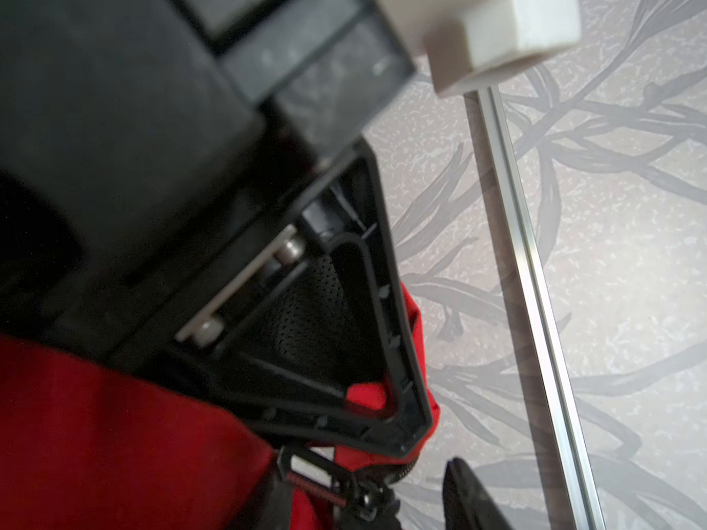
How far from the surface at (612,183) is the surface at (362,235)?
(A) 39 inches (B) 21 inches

B

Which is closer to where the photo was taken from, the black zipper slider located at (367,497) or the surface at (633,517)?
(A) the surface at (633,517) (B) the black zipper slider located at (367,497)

B

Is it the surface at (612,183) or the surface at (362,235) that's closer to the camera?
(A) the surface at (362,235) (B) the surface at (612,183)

A

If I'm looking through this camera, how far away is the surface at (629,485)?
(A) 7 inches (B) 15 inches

B

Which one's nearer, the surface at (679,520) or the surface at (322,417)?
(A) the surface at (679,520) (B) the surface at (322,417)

B

